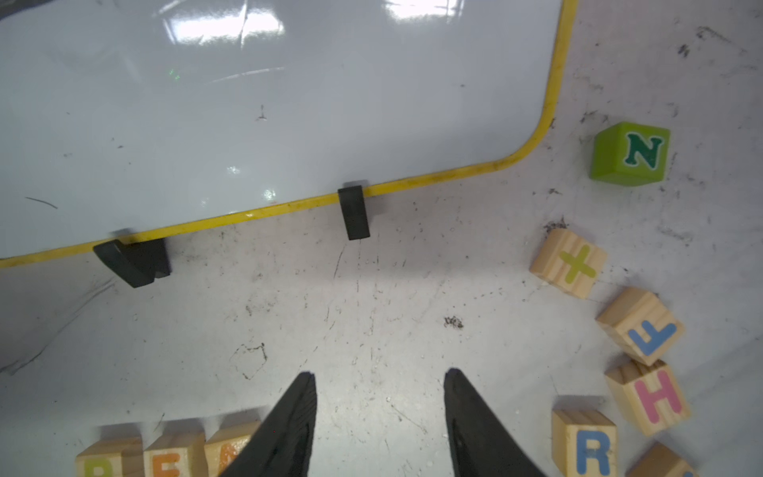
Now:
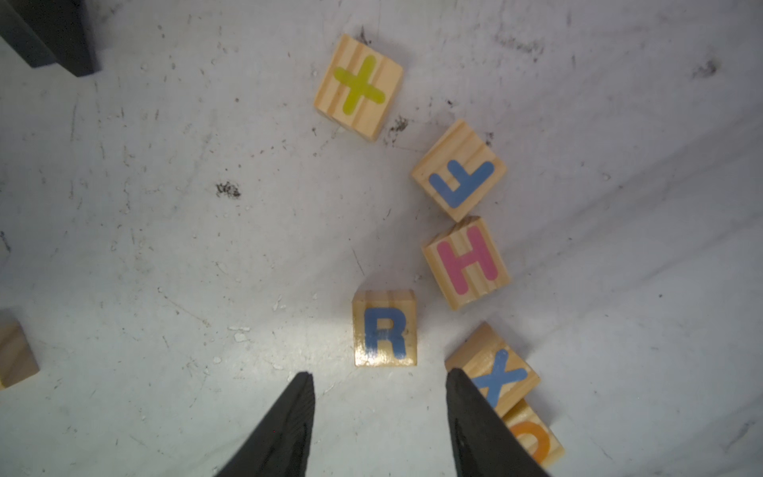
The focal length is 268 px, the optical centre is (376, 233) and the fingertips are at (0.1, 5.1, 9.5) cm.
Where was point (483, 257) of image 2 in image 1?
[671, 395]
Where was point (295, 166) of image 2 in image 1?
[507, 307]
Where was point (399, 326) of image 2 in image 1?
[605, 447]
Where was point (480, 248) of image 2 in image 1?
[668, 387]
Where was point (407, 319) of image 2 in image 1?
[611, 441]
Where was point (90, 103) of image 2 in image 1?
[353, 251]
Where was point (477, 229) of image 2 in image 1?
[665, 373]
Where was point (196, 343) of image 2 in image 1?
[413, 448]
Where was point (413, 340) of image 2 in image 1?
[614, 459]
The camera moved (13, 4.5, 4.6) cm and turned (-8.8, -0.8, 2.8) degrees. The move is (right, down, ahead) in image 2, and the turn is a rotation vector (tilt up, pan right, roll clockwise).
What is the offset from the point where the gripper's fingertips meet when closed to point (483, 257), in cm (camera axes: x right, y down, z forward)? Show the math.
Match in image 1: (671, 395)
Lens distortion: small
Corrected for the turn = (671, 395) rotated by (8.8, 0.8, -2.8) degrees = (664, 332)
Parallax in x = 664 − 483 = 181 px
Pixels from centre = 664 − 376 = 288 px
Depth = (focal length × move right − pixels from centre × move ahead) ÷ parallax = (268 × 13 − 288 × 4.6) ÷ 181 = (3484 − 1324.8) ÷ 181 = 2159.2 ÷ 181 = 11.9 cm
Right of the camera = (x − centre x) × depth ÷ focal length = (483 − 376) × 11.9 ÷ 268 = 4.8 cm
Down from the camera = (y − centre y) × depth ÷ focal length = (257 − 233) × 11.9 ÷ 268 = 1.1 cm
Offset = (right, down, depth) − fingertips = (4.8, 1.1, 11.9) − (0.1, 5.1, 9.5) = (4.7, -4.0, 2.4) cm
Between the fingers? no
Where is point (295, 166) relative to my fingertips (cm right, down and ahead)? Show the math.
Match in image 1: (507, 307)
Lens distortion: small
Corrected for the turn = (507, 307) rotated by (8.8, 0.8, -2.8) degrees = (510, 258)
Parallax in x = 510 − 295 = 215 px
Pixels from centre = 510 − 376 = 134 px
Depth = (focal length × move right − pixels from centre × move ahead) ÷ parallax = (268 × 13 − 134 × 4.6) ÷ 215 = (3484 − 616.4) ÷ 215 = 2867.6 ÷ 215 = 13.3 cm
Right of the camera ≈ -4.1 cm
Down from the camera ≈ -3.1 cm
Offset = (right, down, depth) − fingertips = (-4.1, -3.1, 13.3) − (0.1, 5.1, 9.5) = (-4.2, -8.2, 3.8) cm
Between the fingers? no
